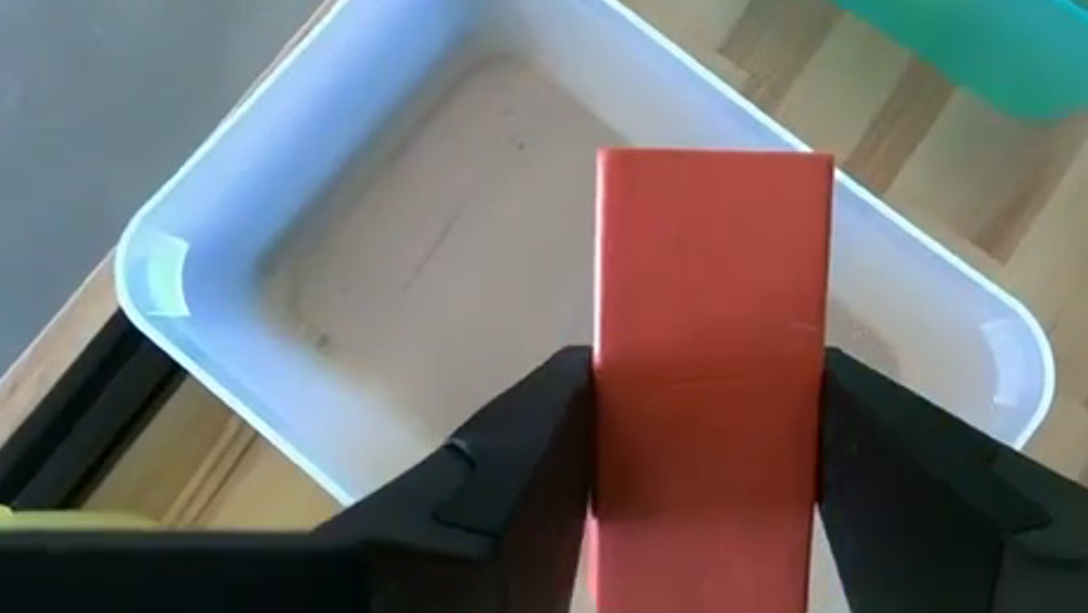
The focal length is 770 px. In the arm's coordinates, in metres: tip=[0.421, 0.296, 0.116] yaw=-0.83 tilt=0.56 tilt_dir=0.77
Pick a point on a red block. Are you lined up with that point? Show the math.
Red block: pixel (710, 377)
Spot straight below the gripper: (710, 387)
Offset right in the image ≈ -0.001 m
Offset up in the image ≈ 0.001 m
Image right, in the arm's axes = (cos(yaw), sin(yaw)) = (cos(-0.83), sin(-0.83)) = (0.675, -0.738)
Image up, in the arm's axes = (-sin(yaw), cos(yaw)) = (0.738, 0.675)
Move = offset right × image right + offset up × image up = -0.001 × (0.675, -0.738) + 0.001 × (0.738, 0.675) = (0.000, 0.001) m
Target = tip + move = (0.421, 0.296) + (0.000, 0.001) = (0.421, 0.297) m
Length of the move = √(0.000² + 0.001²) = 0.001 m
Lined up (within 0.02 m)? 0.001 < 0.02, so yes
